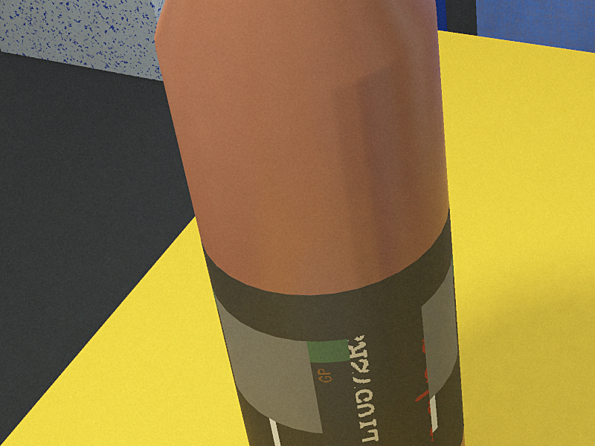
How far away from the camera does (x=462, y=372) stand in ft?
1.86

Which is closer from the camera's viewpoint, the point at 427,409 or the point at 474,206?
the point at 427,409

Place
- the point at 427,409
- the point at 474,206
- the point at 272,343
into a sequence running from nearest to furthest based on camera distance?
1. the point at 272,343
2. the point at 427,409
3. the point at 474,206

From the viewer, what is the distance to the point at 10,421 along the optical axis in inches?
66.23

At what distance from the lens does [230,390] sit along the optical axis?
0.58m

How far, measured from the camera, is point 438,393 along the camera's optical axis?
0.45 metres

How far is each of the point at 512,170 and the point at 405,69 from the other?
33.7 cm

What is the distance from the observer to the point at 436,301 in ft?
1.38

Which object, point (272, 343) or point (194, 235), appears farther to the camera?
point (194, 235)

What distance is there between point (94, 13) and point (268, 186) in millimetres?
1996

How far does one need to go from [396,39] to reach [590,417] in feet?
0.83

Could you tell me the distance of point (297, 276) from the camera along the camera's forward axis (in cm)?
38.8

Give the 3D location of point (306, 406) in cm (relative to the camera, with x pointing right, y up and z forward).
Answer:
(0.3, -6.5, 42.8)

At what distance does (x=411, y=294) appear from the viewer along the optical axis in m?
0.41

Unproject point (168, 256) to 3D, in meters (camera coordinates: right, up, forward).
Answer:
(-0.070, -0.018, 0.661)

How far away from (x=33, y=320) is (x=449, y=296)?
148.4 cm

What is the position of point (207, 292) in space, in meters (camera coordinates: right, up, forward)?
(-0.047, -0.036, 0.634)

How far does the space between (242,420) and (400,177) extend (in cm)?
22.3

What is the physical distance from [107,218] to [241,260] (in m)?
1.65

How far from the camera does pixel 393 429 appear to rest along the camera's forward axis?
438mm

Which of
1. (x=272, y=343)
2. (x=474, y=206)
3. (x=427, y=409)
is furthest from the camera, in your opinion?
(x=474, y=206)

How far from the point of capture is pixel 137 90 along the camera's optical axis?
90.90 inches
